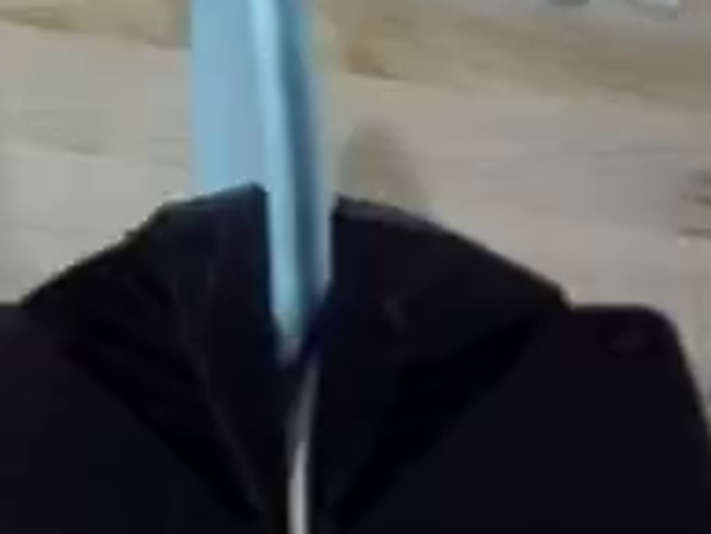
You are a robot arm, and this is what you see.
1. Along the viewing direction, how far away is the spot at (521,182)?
around 523 mm
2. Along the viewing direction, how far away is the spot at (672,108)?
around 532 mm
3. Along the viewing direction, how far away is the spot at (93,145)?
around 509 mm
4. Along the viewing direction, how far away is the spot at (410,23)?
around 527 mm
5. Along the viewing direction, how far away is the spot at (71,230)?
around 505 mm
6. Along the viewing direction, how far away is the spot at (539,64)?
around 529 mm
